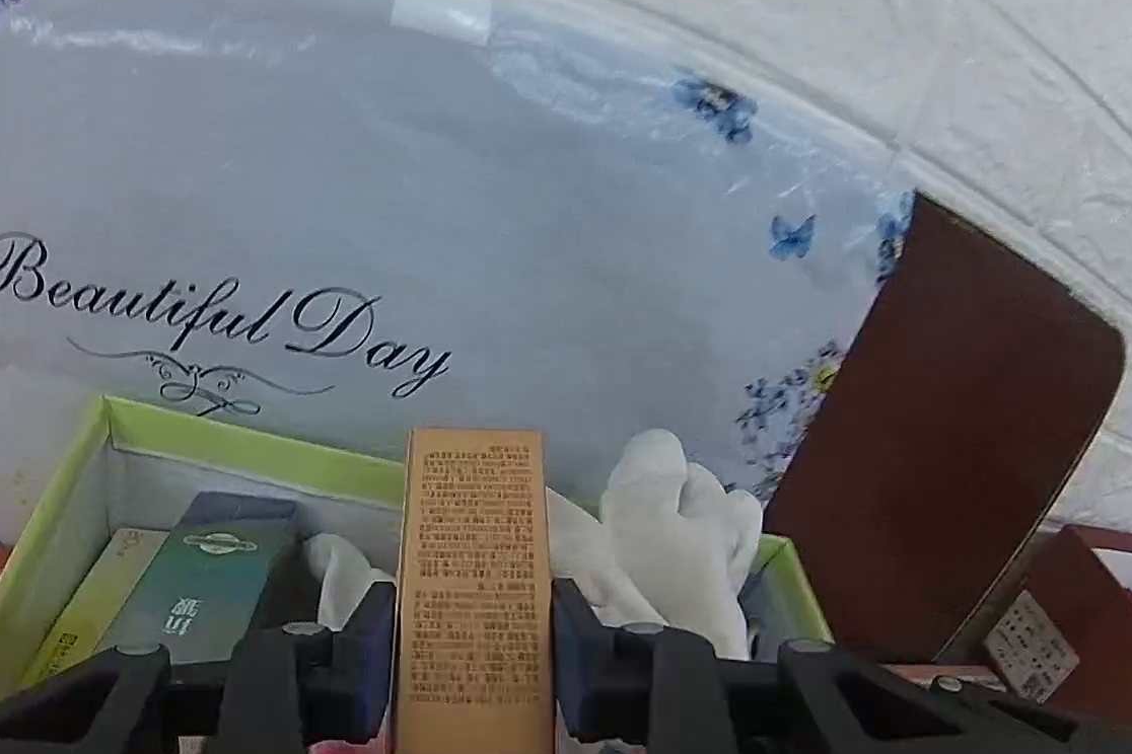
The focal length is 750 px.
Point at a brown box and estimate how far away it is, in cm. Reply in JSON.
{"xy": [471, 727], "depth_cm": 11.9}
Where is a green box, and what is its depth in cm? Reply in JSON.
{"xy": [138, 461], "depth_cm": 25.8}
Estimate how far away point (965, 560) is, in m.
0.356
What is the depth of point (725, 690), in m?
0.084
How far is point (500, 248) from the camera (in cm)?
24.0
